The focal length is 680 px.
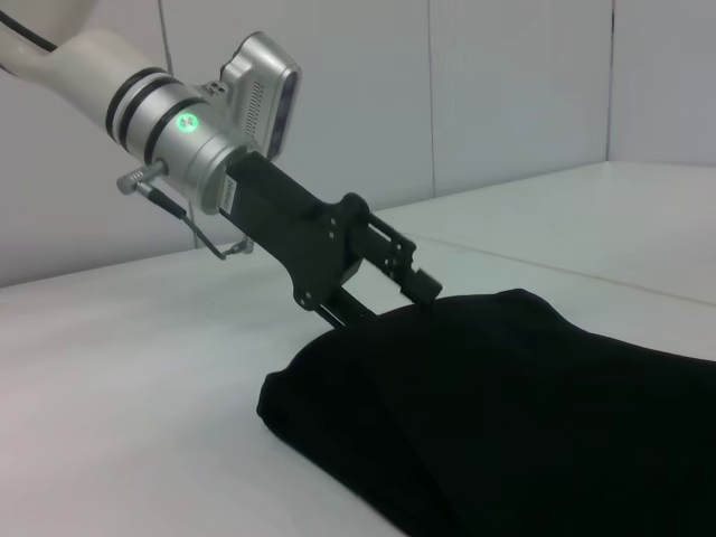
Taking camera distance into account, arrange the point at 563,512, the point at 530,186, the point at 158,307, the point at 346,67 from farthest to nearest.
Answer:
the point at 530,186 > the point at 346,67 > the point at 158,307 > the point at 563,512

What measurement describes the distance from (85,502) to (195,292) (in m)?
0.34

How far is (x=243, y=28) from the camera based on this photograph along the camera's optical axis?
824mm

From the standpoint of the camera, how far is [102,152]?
0.77 metres

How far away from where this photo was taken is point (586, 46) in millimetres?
1139

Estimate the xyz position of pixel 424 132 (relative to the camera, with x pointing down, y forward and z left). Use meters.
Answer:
(-0.206, 1.011, -0.089)

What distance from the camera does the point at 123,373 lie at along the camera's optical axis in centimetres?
47.4

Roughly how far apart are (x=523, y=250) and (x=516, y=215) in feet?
0.58

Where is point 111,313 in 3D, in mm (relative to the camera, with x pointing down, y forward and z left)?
(38, 605, 225)

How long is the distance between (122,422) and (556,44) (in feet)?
3.13

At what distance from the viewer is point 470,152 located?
106.8 cm

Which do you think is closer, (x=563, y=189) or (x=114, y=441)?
(x=114, y=441)

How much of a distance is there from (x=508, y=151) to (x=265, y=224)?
2.536 ft

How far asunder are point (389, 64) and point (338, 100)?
96 millimetres

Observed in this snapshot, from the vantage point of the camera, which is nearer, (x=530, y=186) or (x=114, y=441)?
(x=114, y=441)

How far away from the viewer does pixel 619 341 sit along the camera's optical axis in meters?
0.43

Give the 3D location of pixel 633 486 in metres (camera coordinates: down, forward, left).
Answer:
(0.095, 0.303, -0.119)

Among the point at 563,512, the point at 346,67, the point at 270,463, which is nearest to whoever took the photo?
the point at 563,512

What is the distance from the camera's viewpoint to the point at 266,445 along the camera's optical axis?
1.193ft

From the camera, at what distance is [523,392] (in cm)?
37.4

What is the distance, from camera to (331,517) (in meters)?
0.30

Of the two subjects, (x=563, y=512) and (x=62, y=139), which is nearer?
(x=563, y=512)

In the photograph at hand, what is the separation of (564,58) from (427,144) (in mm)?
300
